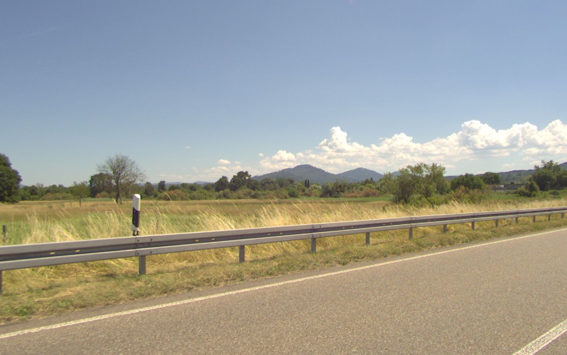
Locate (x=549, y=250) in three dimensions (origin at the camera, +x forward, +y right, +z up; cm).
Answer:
(1070, 647, -171)

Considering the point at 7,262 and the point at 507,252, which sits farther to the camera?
the point at 507,252

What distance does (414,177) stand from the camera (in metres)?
54.8

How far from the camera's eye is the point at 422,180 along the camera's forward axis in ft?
183

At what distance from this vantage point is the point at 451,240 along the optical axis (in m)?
11.9

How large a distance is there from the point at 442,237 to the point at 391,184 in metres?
46.2

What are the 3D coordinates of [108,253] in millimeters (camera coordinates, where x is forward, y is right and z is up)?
(6155, -2604, -1081)

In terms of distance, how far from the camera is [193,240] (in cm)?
722

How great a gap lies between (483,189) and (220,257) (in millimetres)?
44634

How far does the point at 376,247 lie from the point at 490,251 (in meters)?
2.82

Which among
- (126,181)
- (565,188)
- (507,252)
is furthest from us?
(126,181)

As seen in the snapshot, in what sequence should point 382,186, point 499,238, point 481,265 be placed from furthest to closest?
point 382,186, point 499,238, point 481,265

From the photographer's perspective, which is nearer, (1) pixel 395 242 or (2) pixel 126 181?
(1) pixel 395 242

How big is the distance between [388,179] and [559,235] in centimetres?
4471

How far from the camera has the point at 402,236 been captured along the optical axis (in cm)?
1224

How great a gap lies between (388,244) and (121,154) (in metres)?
73.9

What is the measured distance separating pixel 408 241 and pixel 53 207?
78183 mm

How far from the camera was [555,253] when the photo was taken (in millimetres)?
10308

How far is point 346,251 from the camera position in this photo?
936 cm

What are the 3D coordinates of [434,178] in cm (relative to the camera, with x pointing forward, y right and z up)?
(5529, 1917, -12)

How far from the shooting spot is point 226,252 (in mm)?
9754

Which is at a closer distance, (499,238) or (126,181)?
(499,238)

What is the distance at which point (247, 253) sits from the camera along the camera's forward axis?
9.87 metres
